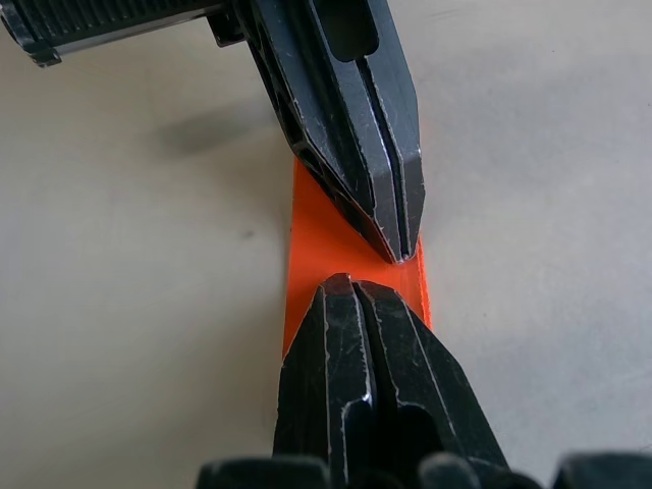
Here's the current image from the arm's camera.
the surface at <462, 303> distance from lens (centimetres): 10.4
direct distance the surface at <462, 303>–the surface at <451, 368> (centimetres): 4.1
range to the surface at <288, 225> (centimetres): 11.7
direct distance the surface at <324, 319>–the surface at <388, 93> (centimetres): 5.5
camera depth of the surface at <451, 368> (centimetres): 6.6
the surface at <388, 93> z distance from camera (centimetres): 9.3
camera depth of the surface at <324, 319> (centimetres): 7.2
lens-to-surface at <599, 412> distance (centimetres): 9.1
